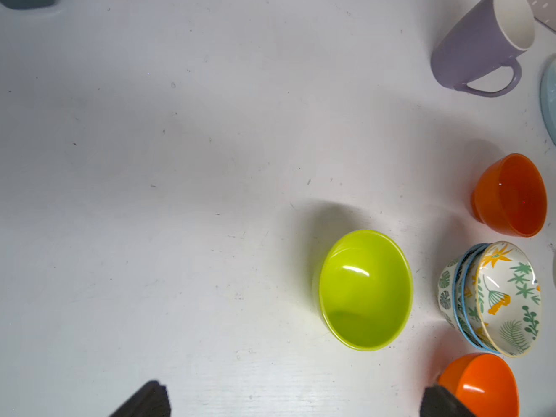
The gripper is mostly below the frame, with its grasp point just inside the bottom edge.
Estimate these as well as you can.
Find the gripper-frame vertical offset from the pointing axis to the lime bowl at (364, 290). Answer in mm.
Down by 111 millimetres.
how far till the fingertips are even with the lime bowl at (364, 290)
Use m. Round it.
About 0.20 metres.
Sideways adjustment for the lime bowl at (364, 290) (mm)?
Right by 77 millimetres.
